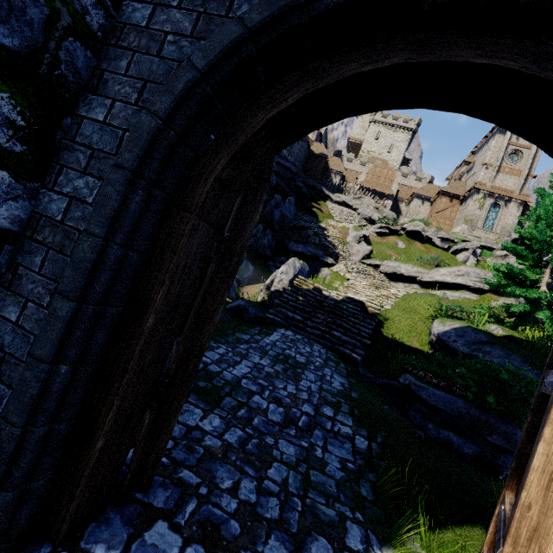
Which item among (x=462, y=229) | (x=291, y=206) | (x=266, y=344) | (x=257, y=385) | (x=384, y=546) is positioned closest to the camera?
(x=384, y=546)

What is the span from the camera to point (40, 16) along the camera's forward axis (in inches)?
63.0

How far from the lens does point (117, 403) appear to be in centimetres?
171

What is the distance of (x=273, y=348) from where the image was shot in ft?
23.9

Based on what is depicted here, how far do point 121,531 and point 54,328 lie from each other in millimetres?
1532

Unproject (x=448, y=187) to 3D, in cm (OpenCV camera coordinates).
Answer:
(2503, -1286, 4016)

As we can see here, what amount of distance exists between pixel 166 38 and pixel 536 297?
45.3 feet

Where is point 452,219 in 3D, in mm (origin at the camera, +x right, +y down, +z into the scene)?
(25120, -8085, 39500)

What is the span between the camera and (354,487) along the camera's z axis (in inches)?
135

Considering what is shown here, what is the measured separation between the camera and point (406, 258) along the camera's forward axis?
26.3 m

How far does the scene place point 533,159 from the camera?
36.0 metres

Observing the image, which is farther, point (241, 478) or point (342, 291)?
point (342, 291)

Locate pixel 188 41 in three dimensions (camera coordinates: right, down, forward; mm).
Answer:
(-586, -1573, 1848)

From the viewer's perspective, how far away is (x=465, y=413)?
589 cm

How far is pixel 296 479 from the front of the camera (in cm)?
314

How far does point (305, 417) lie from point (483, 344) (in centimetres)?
733

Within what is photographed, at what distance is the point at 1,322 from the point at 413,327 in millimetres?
13533

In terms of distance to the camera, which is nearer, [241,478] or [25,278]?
[25,278]

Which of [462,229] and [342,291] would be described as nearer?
[342,291]

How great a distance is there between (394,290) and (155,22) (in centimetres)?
1710

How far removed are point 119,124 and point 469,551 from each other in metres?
5.31

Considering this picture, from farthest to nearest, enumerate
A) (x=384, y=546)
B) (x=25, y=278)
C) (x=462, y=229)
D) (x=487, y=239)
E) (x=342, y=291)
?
(x=462, y=229)
(x=487, y=239)
(x=342, y=291)
(x=384, y=546)
(x=25, y=278)

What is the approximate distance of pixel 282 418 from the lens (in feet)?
14.7
